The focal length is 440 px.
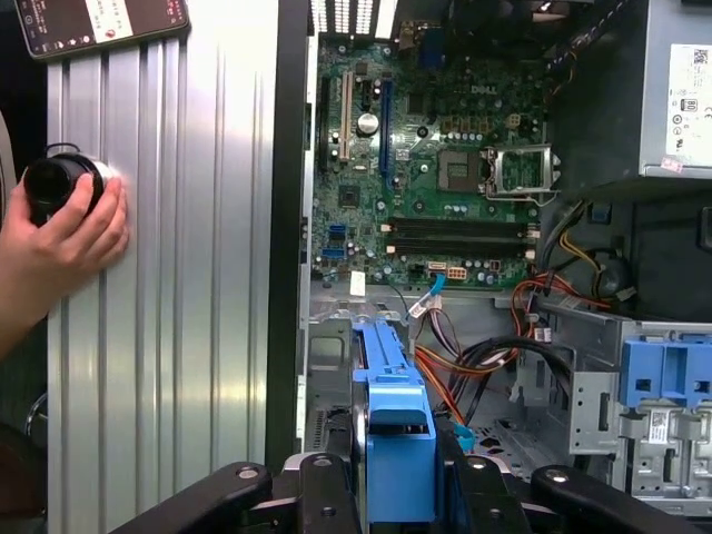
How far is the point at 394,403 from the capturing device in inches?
5.32

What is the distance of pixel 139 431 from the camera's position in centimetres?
46.8

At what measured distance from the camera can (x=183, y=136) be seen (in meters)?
0.458

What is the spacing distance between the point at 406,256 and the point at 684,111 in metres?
0.251

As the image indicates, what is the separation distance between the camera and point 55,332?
45.9 cm

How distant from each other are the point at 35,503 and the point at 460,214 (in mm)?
852

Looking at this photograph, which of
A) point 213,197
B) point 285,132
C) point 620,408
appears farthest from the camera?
point 213,197

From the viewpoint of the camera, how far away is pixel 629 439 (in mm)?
321

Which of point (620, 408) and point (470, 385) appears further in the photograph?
point (470, 385)

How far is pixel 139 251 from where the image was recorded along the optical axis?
0.461 m

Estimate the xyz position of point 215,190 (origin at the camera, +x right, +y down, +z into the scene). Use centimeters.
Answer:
(-14.8, -8.6, 46.1)

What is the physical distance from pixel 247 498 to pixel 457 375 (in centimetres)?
34.3

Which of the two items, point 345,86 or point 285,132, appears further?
point 345,86

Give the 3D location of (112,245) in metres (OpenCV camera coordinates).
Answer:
(-0.243, -0.027, 0.437)

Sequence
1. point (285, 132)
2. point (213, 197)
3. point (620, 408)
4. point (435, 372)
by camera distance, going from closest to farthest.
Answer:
point (285, 132) < point (620, 408) < point (435, 372) < point (213, 197)

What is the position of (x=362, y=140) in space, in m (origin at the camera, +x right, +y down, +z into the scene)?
(0.006, -0.133, 0.446)

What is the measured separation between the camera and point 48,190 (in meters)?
0.409

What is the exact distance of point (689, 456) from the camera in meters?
0.324

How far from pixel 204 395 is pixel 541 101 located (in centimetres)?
46.9

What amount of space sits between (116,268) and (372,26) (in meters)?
0.357

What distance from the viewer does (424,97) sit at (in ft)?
1.465

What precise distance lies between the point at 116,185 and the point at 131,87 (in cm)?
10.5

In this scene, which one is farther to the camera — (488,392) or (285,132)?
(488,392)
